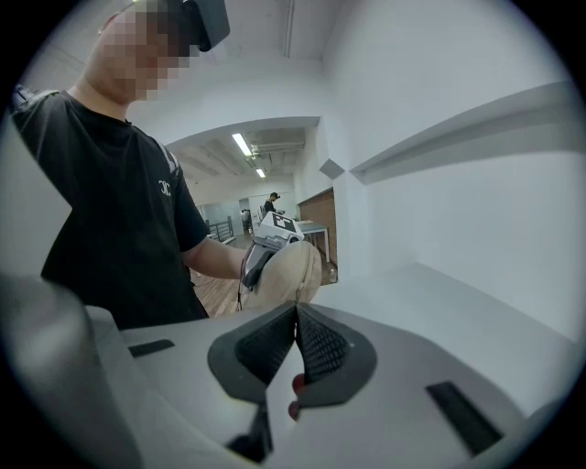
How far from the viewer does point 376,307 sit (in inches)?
18.60

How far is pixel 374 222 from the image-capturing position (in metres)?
1.20

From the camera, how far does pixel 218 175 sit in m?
4.56

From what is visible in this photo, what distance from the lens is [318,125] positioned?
1316mm

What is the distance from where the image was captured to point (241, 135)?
2.25 meters

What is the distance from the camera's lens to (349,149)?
3.700 ft

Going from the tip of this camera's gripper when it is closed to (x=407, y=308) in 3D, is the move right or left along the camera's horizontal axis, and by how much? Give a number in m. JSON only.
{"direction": "right", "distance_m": 0.444}

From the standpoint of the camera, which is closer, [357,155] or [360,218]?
[357,155]

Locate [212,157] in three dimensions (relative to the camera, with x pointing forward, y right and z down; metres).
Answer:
(3.568, -2.599, -2.443)

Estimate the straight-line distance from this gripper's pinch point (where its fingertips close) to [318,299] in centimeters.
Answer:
55.9

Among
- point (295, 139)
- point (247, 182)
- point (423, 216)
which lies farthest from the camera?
point (247, 182)

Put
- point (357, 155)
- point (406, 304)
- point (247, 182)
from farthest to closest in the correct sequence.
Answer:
point (247, 182) → point (357, 155) → point (406, 304)

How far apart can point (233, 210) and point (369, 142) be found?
15.855 ft

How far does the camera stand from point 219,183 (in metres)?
4.63

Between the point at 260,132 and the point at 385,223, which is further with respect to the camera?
the point at 260,132

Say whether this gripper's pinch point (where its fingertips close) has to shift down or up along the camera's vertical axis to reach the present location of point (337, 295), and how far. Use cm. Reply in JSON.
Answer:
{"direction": "down", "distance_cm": 22.6}

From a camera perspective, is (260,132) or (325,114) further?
(260,132)

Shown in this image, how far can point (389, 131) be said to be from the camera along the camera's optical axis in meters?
0.62

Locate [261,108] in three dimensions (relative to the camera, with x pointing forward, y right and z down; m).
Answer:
(1.134, -0.372, -1.350)

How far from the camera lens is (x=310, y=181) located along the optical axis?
116.93 inches

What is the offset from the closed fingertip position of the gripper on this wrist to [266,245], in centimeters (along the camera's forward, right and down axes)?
(11.7, -4.2, -3.6)

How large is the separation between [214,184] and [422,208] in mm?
5807

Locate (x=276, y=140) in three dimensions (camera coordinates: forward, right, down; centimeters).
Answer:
(313.2, -50.3, -245.1)

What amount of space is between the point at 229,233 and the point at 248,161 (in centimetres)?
261.4

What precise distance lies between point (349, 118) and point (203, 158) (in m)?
4.70

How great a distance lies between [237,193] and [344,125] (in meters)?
4.59

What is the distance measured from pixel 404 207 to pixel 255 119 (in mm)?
1605
